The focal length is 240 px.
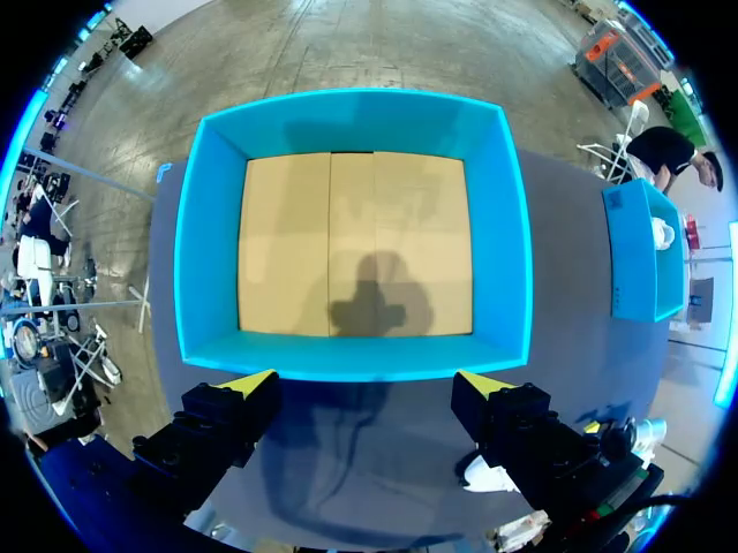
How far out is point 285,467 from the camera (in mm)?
344

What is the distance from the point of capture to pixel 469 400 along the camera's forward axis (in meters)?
0.088

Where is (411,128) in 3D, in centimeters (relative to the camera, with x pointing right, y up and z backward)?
(5.8, 20.3, -27.2)

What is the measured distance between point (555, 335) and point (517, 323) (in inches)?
9.22

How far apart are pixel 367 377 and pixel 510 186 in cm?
24.6

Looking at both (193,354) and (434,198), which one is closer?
(193,354)

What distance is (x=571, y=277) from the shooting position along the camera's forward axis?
1.136ft

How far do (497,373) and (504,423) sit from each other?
0.352 meters

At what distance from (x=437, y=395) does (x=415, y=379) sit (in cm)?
18.0

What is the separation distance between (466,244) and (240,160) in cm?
37.6

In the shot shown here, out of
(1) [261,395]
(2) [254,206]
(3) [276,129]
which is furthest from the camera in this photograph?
(2) [254,206]

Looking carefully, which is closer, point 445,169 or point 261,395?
point 261,395

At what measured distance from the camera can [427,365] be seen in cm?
22.0

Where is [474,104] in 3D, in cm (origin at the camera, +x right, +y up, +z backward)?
(12.3, 20.3, -20.3)

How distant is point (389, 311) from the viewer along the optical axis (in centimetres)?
34.0

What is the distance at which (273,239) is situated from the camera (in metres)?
0.339

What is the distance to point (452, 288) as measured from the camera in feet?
1.117

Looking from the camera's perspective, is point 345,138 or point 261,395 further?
point 345,138

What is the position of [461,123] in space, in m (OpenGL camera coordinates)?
(0.120, 0.201, -0.246)

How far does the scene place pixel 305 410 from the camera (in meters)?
0.344

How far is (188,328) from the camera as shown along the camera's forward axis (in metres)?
0.215

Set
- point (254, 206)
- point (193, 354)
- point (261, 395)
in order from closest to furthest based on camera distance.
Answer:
point (261, 395) < point (193, 354) < point (254, 206)

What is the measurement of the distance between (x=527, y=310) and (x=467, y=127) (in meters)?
0.236
